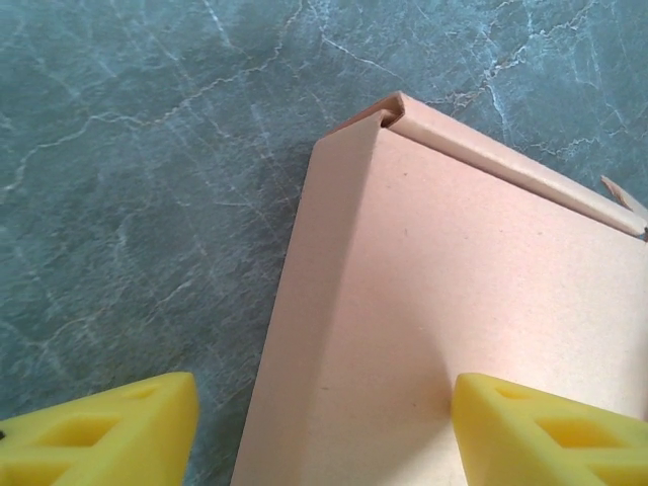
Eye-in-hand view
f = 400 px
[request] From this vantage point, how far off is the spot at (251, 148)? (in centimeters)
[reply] 11.2 centimeters or so.
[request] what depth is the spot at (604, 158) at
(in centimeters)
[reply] I'd say 18.9 centimeters.
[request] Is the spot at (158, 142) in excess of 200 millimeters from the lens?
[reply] nope
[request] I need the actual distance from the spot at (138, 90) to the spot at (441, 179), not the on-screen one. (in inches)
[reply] It's about 3.0 inches.
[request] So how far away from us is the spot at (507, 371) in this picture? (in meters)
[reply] Depth: 0.103 meters.
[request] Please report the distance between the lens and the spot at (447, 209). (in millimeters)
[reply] Looks like 91 millimeters.
